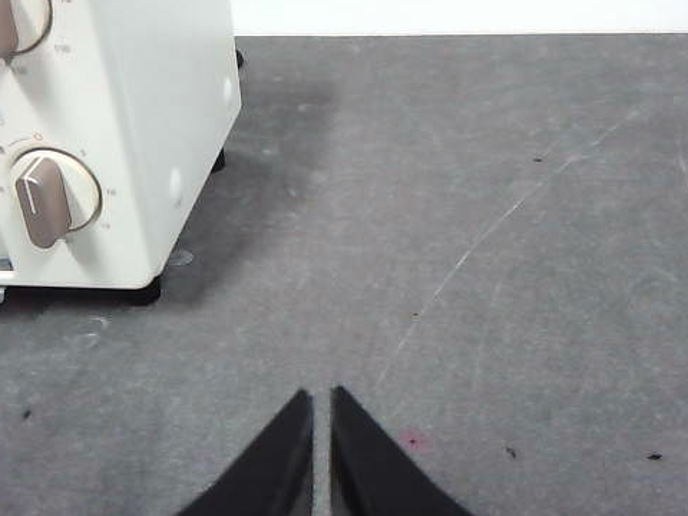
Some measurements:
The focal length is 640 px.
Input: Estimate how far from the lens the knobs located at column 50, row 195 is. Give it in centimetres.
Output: Somewhere near 24.5 cm.
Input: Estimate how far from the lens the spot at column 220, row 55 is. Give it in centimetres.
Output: Somewhere near 38.6 cm.
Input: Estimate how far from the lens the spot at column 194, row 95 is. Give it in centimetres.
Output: Somewhere near 33.4 cm.
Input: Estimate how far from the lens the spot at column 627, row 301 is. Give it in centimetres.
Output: Somewhere near 32.3 cm.
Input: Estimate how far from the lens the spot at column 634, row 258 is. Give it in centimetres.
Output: Somewhere near 35.2 cm.
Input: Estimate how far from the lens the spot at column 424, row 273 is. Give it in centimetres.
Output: Somewhere near 34.4 cm.
